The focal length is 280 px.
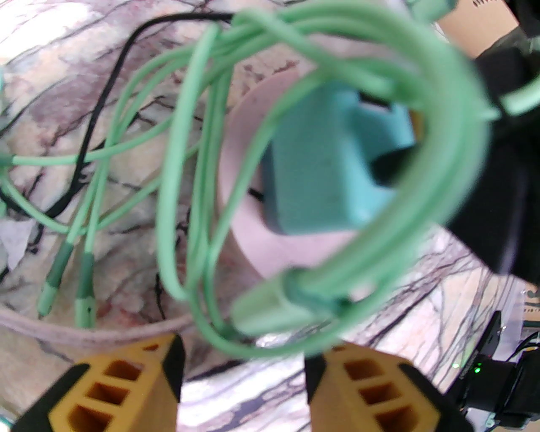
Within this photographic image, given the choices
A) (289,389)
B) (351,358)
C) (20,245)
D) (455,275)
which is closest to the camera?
(351,358)

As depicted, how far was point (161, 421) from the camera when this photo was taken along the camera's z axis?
0.193 feet

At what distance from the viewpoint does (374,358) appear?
6.6 centimetres

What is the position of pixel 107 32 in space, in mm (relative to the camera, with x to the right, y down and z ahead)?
(-74, -94, 113)

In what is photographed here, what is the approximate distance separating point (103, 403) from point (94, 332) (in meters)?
0.060

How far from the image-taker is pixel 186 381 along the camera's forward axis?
10.7 cm

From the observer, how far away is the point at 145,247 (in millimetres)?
110

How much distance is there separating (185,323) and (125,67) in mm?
122

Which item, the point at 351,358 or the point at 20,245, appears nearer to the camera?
the point at 351,358

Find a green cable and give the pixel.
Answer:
(198, 126)

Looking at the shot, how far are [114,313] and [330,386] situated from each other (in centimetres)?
8.8

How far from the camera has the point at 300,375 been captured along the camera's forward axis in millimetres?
126

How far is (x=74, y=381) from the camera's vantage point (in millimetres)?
51

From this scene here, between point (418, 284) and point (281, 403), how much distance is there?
0.395ft

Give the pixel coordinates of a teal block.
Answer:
(321, 168)

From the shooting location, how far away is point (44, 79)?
0.325 feet

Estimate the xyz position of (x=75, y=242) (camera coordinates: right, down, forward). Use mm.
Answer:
(-70, 14, 100)

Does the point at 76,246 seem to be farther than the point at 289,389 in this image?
No

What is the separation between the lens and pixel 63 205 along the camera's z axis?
10.0cm
